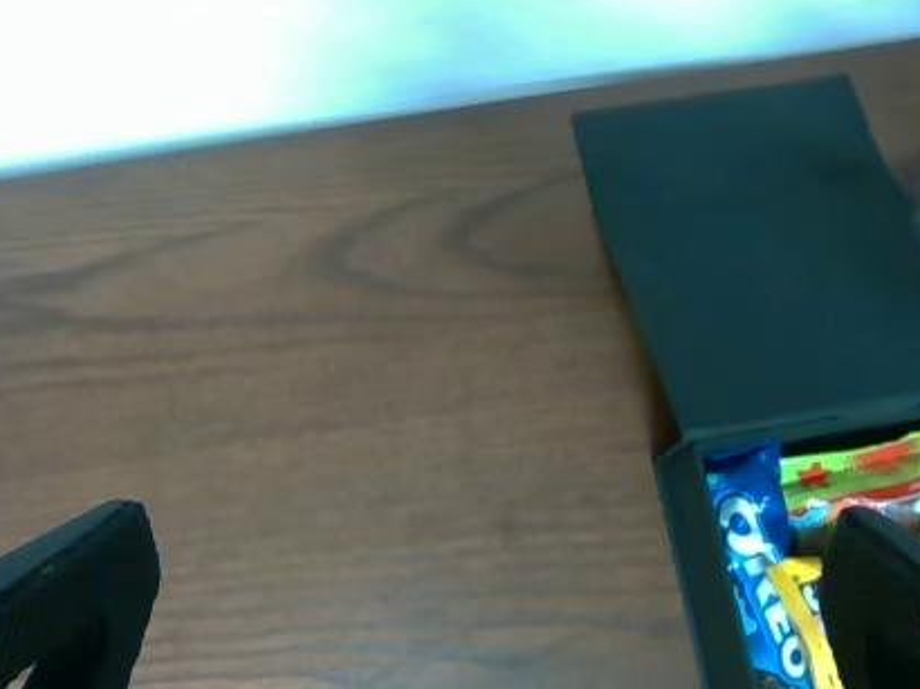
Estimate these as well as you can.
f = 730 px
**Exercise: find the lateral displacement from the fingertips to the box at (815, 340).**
Right 17.5 cm

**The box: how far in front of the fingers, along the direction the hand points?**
26.1 cm

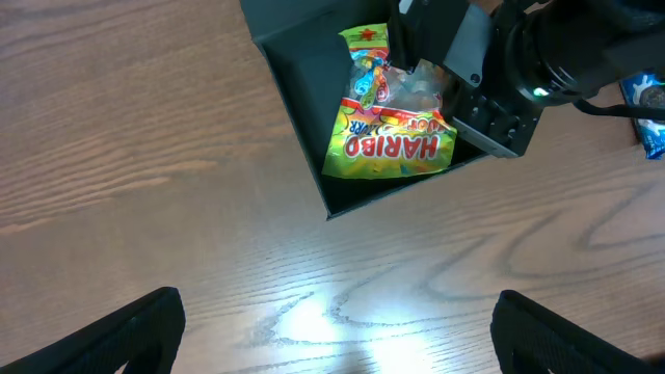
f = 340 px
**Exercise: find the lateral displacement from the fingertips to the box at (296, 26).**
Left 3.5 cm

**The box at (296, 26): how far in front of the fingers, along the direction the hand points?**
27.4 cm

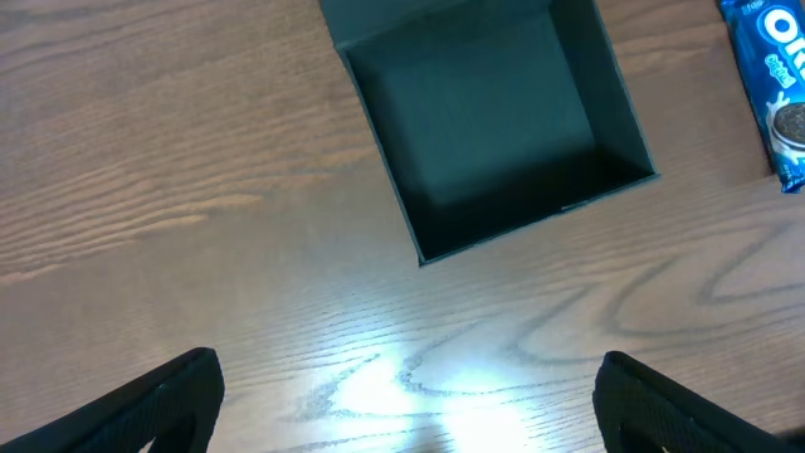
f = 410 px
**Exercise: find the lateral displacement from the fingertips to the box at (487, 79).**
Right 7.8 cm

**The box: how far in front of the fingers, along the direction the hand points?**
34.0 cm

